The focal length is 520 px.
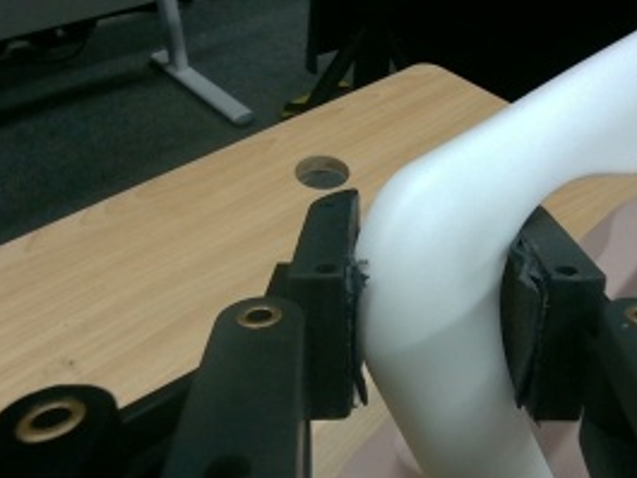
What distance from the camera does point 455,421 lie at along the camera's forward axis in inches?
3.59

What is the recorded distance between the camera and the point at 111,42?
202.9 centimetres

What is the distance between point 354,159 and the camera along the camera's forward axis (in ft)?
1.648

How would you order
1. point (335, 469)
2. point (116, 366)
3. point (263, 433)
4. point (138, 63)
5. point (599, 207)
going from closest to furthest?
1. point (263, 433)
2. point (335, 469)
3. point (116, 366)
4. point (599, 207)
5. point (138, 63)

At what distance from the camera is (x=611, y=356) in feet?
0.217

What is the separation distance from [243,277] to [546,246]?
1.078 feet

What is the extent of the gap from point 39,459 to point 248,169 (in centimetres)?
44.2

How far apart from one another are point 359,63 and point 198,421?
160.6 centimetres

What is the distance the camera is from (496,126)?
0.308ft

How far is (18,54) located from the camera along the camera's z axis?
1.932 m

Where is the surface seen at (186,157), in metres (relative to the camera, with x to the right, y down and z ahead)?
(-0.373, -0.234, 1.568)

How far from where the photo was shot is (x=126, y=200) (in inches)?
18.05

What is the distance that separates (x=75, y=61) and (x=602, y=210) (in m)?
1.928

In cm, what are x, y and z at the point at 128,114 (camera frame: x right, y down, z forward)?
(-57.9, -38.7, 171.3)

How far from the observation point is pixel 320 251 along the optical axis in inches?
3.48

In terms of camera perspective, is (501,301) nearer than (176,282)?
Yes

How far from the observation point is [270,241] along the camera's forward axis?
16.72 inches

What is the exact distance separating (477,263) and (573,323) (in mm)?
20

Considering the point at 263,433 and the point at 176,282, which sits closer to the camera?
the point at 263,433

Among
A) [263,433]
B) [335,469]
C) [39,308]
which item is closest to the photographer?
[263,433]

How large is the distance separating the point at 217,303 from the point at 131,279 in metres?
0.068

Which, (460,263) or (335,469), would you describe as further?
(335,469)

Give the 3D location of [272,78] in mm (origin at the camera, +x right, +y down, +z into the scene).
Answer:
(-154, -569, 1893)
